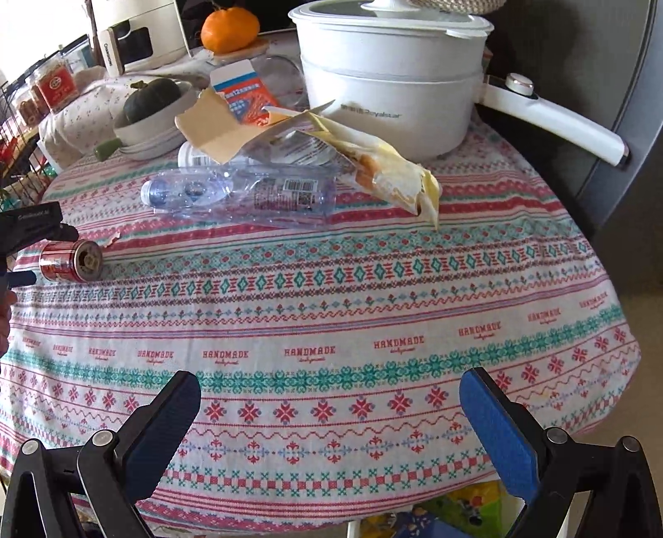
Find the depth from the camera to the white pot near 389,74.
22.9 cm
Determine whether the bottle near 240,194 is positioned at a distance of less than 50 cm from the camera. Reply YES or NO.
YES
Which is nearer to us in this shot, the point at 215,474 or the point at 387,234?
the point at 215,474
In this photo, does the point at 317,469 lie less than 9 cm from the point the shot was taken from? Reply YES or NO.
NO
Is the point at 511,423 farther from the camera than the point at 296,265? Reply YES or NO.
NO
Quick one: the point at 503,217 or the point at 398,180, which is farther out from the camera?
the point at 503,217
